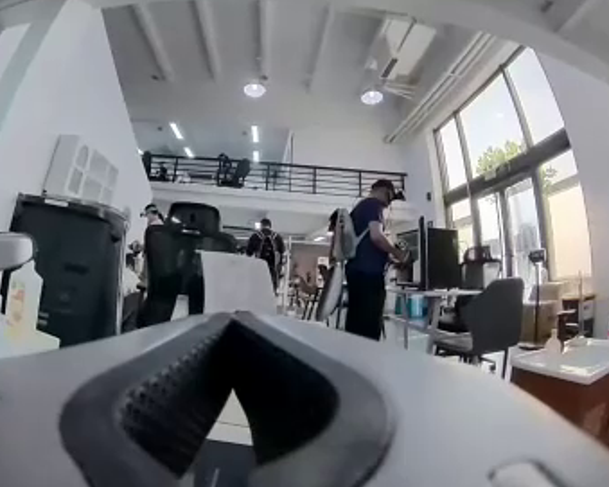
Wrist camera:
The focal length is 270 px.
I'd like the distance from the camera to pixel x=42, y=275.
=> around 96.2 centimeters
Tell me if pixel x=272, y=103 is nearer to the camera than 2000 centimeters.
=> yes
Tell me if pixel x=300, y=254 is farther away than pixel x=22, y=200.
=> yes
From pixel x=290, y=229, how far is pixel x=272, y=103?
=> around 350.6 centimeters
Need to know if pixel x=22, y=209 is further from the camera than pixel x=290, y=229.
=> no
camera to pixel x=61, y=220 distance pls
=> around 101.2 centimeters
Pixel x=22, y=200 to pixel x=22, y=209, how far?
=> around 5.9 centimeters
